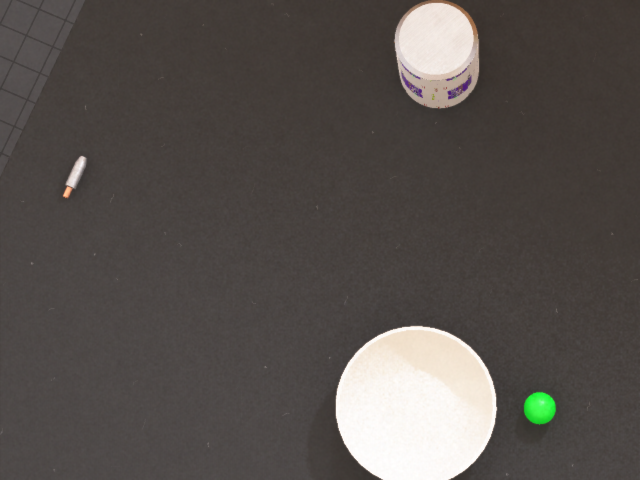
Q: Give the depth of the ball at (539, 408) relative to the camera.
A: approximately 1.94m
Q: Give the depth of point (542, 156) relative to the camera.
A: approximately 2.01m
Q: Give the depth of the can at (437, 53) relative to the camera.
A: approximately 1.92m
